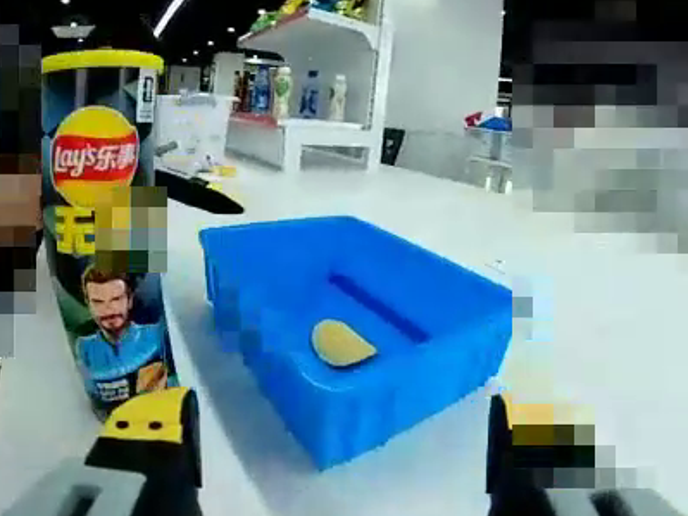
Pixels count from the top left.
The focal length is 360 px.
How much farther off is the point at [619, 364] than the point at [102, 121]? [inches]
I'd say 5.6 inches.
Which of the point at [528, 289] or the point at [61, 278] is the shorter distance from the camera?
The point at [61, 278] is closer to the camera.
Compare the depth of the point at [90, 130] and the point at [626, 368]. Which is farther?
The point at [626, 368] is deeper.
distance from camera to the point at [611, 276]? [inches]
It's 18.5 inches away.
